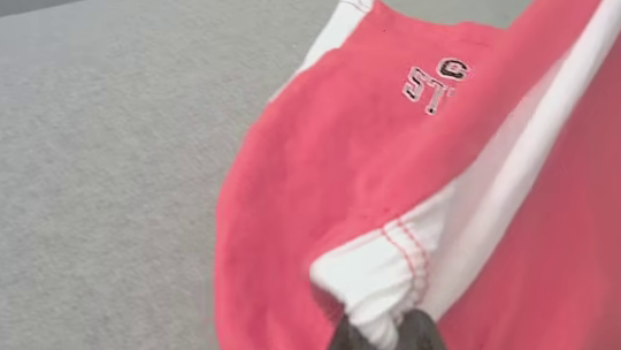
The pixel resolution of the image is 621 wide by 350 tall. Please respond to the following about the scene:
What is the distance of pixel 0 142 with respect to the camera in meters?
0.284

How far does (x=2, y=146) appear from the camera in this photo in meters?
0.281

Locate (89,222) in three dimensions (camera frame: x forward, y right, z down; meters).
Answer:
(0.248, -0.092, 0.021)

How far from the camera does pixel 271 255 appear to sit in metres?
0.211

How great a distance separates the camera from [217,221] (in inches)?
8.70

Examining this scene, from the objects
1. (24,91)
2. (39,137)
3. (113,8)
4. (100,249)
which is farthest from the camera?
(113,8)

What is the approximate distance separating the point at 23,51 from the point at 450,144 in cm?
29.8

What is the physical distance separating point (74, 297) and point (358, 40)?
0.659 ft

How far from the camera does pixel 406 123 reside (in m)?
0.277

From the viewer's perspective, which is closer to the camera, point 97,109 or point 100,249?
point 100,249

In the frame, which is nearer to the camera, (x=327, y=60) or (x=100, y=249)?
(x=100, y=249)

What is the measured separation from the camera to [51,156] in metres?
0.276

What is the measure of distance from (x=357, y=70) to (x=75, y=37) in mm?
170

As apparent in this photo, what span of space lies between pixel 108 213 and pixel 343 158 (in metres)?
0.103

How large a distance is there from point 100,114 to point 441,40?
191 mm

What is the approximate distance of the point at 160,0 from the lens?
39.7cm

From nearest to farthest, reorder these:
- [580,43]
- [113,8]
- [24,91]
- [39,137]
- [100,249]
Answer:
[580,43] → [100,249] → [39,137] → [24,91] → [113,8]

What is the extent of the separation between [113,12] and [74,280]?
211mm

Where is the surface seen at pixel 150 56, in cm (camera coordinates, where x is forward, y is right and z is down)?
(34.0, -8.7, -6.3)

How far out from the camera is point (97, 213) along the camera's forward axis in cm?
25.2

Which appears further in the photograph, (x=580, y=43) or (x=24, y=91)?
(x=24, y=91)

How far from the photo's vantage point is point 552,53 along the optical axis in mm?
156

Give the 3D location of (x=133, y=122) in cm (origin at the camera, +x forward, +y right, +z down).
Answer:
(29.5, -8.5, -2.4)
